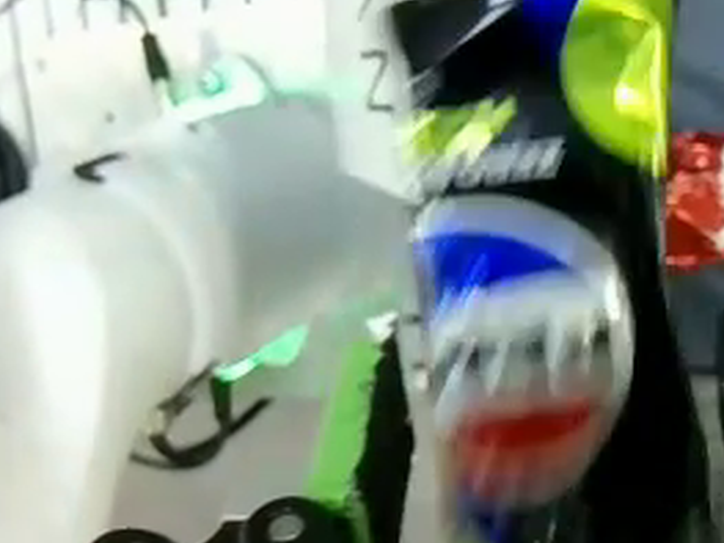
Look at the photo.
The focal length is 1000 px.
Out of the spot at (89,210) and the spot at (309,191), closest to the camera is the spot at (89,210).
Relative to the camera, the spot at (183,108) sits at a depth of 517 mm.
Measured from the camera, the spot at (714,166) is 333 mm away.
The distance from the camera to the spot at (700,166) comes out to 336 mm.
